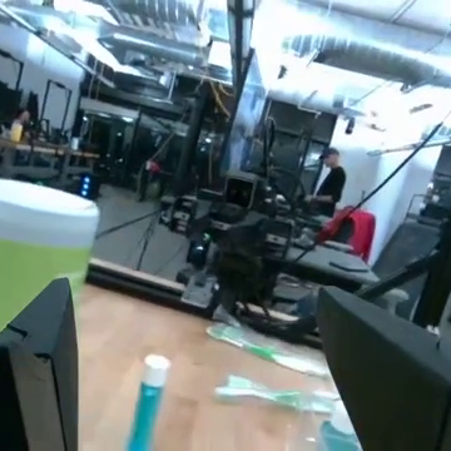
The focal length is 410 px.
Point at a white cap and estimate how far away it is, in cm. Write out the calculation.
Position in the image: (158, 363)
Edge pixels: (155, 386), (157, 355)
Size in pixels = √((157 - 155)² + (386 - 355)²) = 31 px
Actual size ≈ 2.7 cm
Depth = focal length × actual size / size in pixels = 410 × 2.7 / 31 = 35.7 cm
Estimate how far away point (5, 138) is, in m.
4.463
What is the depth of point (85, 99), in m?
5.150
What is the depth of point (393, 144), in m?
4.732
